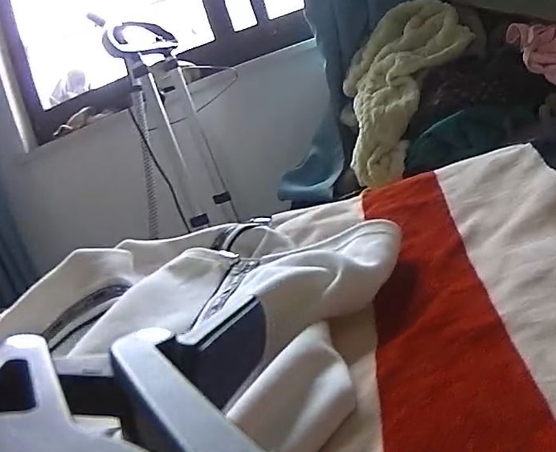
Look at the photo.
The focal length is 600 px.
**Say which is nearer to the lens: pixel [325, 137] or pixel [490, 73].**
Pixel [490, 73]

**Say which is nearer to the lens: pixel [211, 184] or pixel [75, 385].**
Pixel [75, 385]

**From pixel [490, 73], how far is pixel [391, 37]? No need to be exact.**
~0.3 metres

**Find the depth of pixel [381, 176]. No need to be exact.**
~1.4 metres

**From pixel [381, 176], how far is pixel [75, 385]? No need to be exact.**
~1.3 metres

**What's the range from the camera to pixel [399, 5]? No need to be exact.**
~1.6 metres

**Let me know the depth of pixel [391, 37]. No need to be exact.**
~1.5 metres

